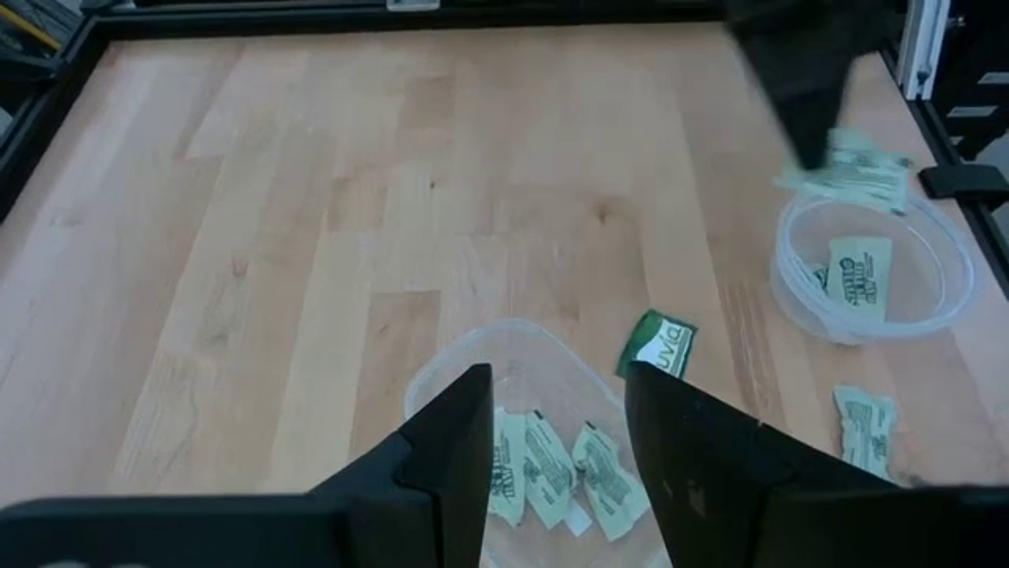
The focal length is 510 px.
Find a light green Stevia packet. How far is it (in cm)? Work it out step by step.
Location: (618, 497)
Opposite edges: (583, 428), (631, 525)
Size in pixels = √((631 − 583)² + (525 − 428)²) = 108 px
Actual size ≈ 5.7 cm
Depth = focal length × actual size / size in pixels = 510 × 5.7 / 108 = 26.9 cm
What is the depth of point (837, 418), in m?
0.298
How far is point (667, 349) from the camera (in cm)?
31.9
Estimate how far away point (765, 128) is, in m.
0.409
